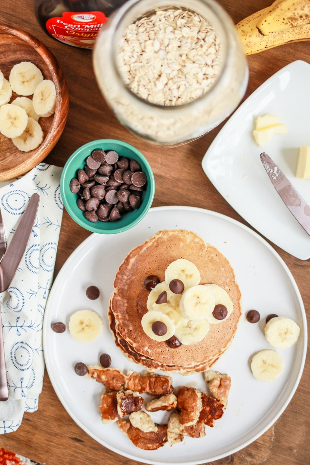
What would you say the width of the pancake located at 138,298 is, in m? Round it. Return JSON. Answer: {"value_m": 0.11}
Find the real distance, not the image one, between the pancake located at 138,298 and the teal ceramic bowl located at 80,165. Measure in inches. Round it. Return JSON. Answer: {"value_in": 5}
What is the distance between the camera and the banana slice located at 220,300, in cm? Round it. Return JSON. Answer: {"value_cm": 41}
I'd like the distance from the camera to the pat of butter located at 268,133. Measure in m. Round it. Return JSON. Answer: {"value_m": 0.42}
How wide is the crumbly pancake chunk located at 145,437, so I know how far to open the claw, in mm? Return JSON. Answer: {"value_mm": 26}
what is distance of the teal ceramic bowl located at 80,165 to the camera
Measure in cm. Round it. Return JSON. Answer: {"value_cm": 41}
